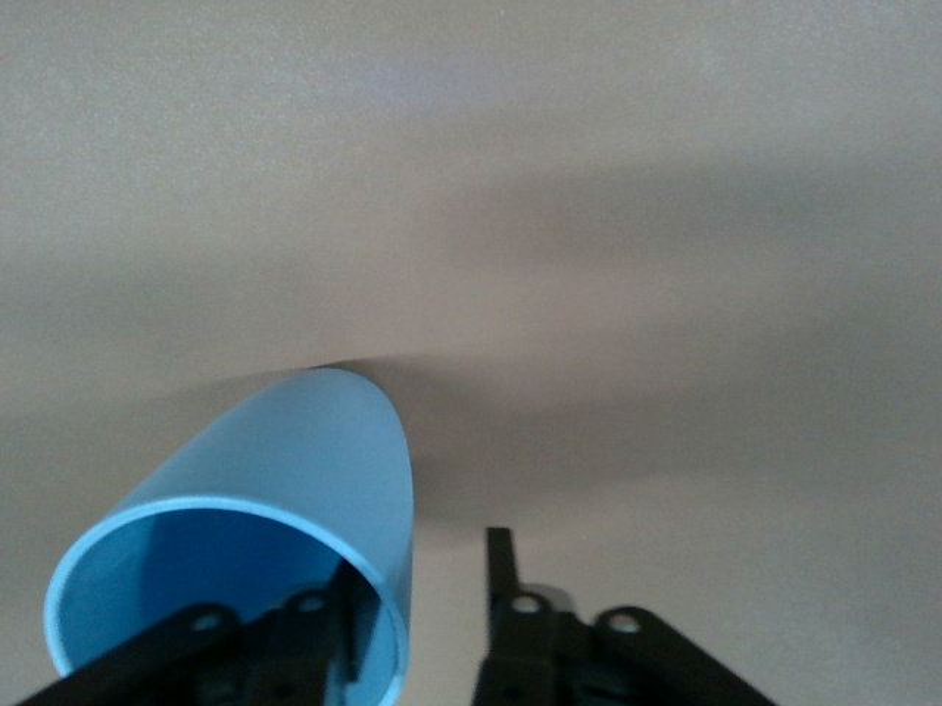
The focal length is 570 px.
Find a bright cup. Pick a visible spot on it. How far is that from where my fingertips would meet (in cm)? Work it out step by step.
Where the fingertips would meet: at (437, 562), depth: about 16.4 cm
Bright cup: at (292, 486), depth: about 12.2 cm
Ahead = object depth - fingertip depth = 12.2 - 16.4 = -4.2 cm
Right of the fingertips: about -2.8 cm
Down from the fingertips: about -3.2 cm
Distance = sqrt(ahead^2 + right^2 + down^2) = sqrt((-4.2)^2 + (-2.8)^2 + (-3.2)^2) = 6.0 cm
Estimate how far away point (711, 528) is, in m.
0.245
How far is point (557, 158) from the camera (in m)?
0.190
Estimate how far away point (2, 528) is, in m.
0.239
